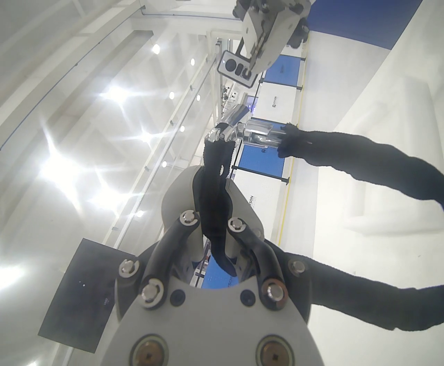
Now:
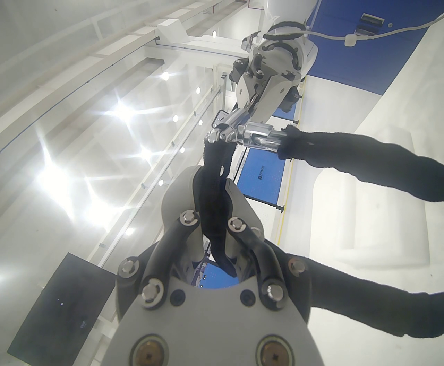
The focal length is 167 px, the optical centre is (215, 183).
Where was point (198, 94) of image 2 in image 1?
[193, 66]
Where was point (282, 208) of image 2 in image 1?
[287, 180]
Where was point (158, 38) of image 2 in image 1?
[144, 7]
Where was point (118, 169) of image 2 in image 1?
[119, 154]
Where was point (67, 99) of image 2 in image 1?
[58, 86]
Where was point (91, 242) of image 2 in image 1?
[104, 226]
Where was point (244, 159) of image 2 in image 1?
hidden
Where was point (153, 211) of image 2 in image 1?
[159, 192]
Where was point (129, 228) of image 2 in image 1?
[139, 211]
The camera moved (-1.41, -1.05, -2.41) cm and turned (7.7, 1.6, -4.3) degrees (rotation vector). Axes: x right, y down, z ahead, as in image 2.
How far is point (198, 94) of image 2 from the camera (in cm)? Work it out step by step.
Match in image 1: (193, 66)
Lens distortion: small
Corrected for the turn = (193, 66) rotated by (-7.7, -1.6, 4.3) degrees = (198, 95)
Disparity in y = 95 − 94 = 1 px, too small to triangulate
Depth by eye ≈ 538.4 cm
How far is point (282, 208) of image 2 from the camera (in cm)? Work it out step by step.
Match in image 1: (287, 180)
Lens distortion: small
Corrected for the turn = (287, 180) rotated by (-7.7, -1.6, 4.3) degrees = (281, 208)
Disparity in x = 281 − 282 = -1 px, too small to triangulate
Depth by eye ≈ 339.0 cm
